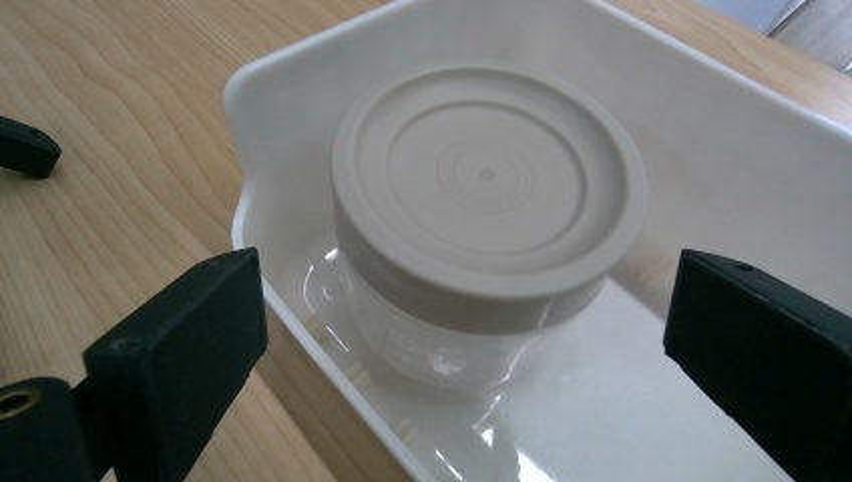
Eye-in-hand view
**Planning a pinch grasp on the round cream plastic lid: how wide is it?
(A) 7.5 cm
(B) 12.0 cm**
A

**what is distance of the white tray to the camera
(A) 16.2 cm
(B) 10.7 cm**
A

